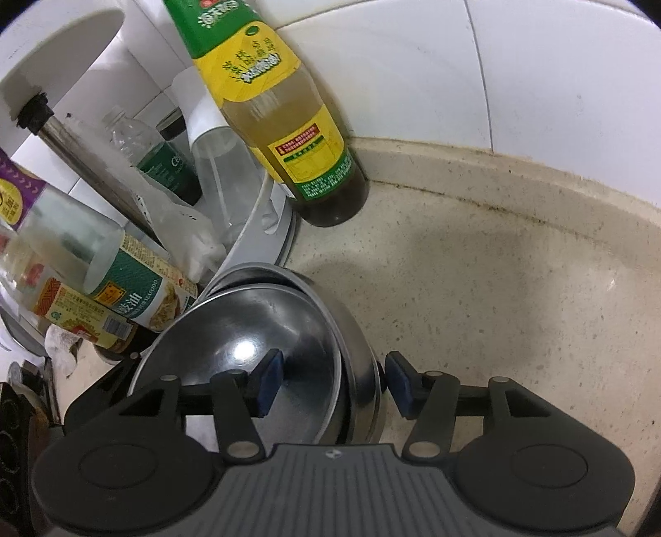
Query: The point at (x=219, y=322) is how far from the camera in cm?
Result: 15.5
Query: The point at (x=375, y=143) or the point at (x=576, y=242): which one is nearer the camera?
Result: point at (x=576, y=242)
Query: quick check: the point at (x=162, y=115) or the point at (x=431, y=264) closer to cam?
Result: point at (x=431, y=264)
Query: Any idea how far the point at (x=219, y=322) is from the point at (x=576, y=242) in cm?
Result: 24.4
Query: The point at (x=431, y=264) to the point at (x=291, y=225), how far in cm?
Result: 13.4
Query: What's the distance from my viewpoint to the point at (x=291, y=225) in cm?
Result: 28.0
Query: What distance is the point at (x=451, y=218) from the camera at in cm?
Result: 22.8
